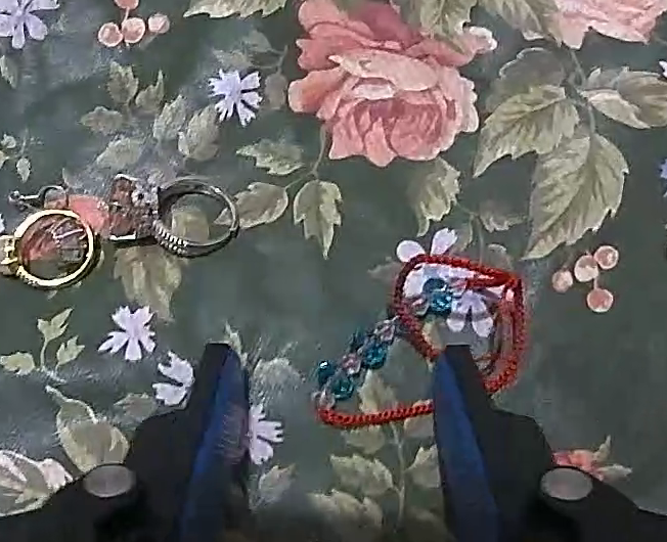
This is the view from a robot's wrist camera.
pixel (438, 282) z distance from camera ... 0.138 meters
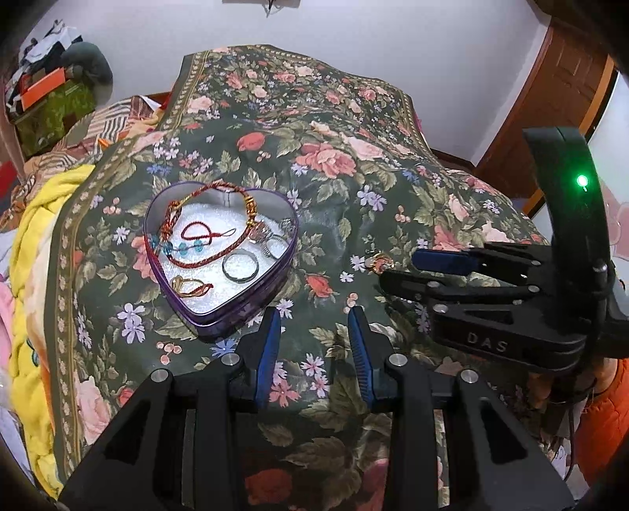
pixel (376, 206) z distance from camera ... 0.210 meters
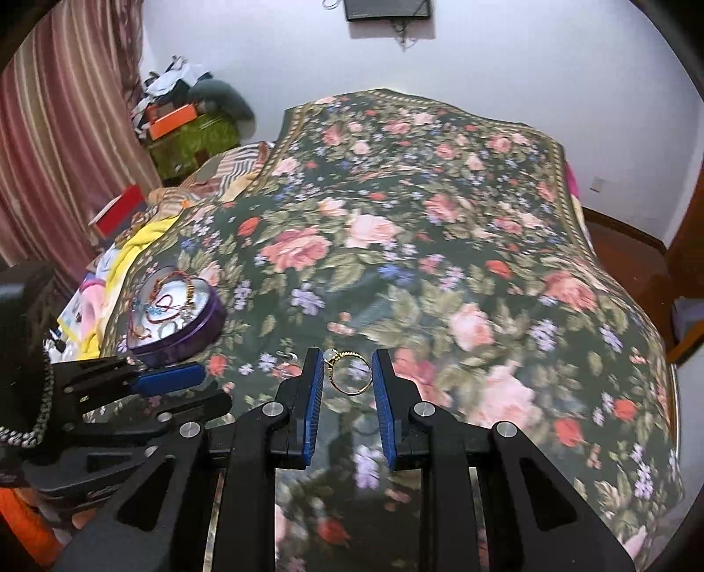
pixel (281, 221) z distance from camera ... 0.273 meters
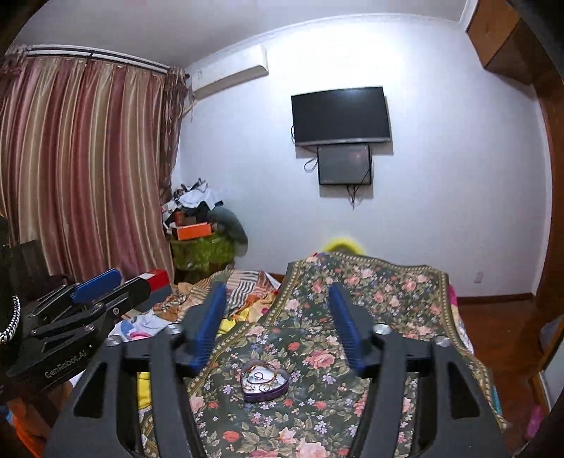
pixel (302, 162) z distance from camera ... 1.655 meters
